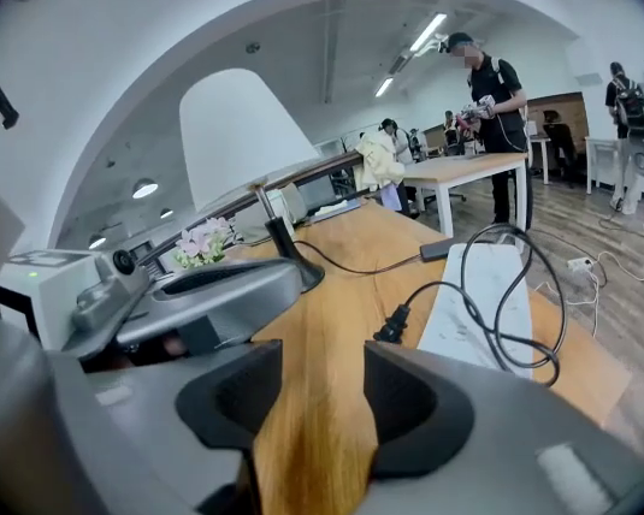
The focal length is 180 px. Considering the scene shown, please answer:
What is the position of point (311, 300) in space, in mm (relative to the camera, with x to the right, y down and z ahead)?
(-18, 70, 295)

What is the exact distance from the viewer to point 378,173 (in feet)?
2.791

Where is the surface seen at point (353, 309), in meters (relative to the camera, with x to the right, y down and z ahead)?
(0.042, 0.071, 0.240)

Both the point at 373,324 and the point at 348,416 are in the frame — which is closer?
the point at 348,416

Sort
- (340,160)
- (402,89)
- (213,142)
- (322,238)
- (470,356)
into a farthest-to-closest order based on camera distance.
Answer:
(402,89), (340,160), (322,238), (213,142), (470,356)

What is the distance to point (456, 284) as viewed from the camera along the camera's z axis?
0.166 m

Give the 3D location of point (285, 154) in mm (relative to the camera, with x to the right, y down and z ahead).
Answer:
(-42, -119, 192)

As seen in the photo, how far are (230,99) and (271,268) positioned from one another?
0.221 metres

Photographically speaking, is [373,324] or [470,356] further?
[373,324]

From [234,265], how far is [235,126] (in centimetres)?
16.9

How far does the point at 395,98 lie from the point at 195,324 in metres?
6.572

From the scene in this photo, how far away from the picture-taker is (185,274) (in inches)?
4.39

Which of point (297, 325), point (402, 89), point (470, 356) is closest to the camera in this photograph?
point (470, 356)

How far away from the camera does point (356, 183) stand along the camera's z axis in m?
1.005

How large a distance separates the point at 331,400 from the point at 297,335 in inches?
4.09

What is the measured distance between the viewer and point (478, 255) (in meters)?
0.187

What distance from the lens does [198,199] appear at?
0.638 feet

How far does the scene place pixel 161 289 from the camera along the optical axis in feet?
0.313

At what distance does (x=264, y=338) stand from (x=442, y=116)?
20.137 ft

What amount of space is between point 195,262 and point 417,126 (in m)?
6.599

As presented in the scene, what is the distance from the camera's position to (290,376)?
18.1 centimetres

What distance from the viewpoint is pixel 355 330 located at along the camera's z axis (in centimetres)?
20.8

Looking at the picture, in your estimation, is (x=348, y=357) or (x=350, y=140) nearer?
(x=348, y=357)
